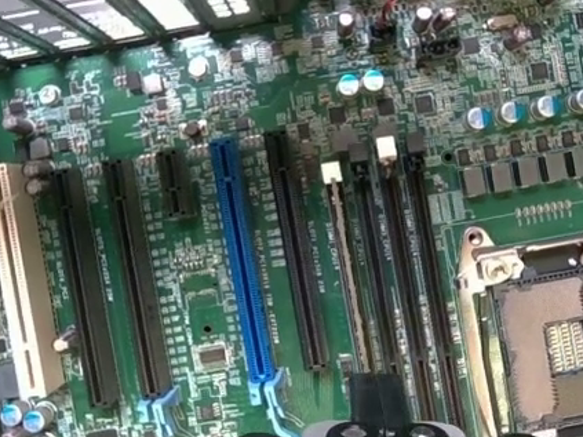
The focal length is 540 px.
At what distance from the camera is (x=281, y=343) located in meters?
0.213

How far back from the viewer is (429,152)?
20.4 cm

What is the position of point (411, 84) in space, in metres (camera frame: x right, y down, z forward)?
(0.046, -0.052, 0.204)

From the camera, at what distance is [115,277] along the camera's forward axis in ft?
0.707

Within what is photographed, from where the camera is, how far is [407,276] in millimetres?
203

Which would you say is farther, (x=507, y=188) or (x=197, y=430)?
(x=197, y=430)

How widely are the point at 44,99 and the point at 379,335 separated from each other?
0.157 metres

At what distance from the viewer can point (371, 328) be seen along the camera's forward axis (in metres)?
0.208

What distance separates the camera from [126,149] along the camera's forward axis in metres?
0.214

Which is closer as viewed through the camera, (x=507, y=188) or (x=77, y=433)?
(x=507, y=188)

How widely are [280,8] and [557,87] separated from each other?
112 millimetres

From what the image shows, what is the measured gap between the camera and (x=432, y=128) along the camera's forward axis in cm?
20.4

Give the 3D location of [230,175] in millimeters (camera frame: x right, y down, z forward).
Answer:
(-22, -16, 200)

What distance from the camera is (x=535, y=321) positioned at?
0.664 ft

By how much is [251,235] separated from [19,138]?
9.8 centimetres

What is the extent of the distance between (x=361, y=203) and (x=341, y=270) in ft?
0.089

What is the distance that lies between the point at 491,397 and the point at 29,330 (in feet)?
0.567

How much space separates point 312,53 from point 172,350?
5.00 inches

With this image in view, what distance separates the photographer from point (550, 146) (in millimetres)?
200

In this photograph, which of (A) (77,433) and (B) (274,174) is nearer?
(B) (274,174)

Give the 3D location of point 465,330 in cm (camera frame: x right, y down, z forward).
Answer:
(6.7, 4.3, 20.5)
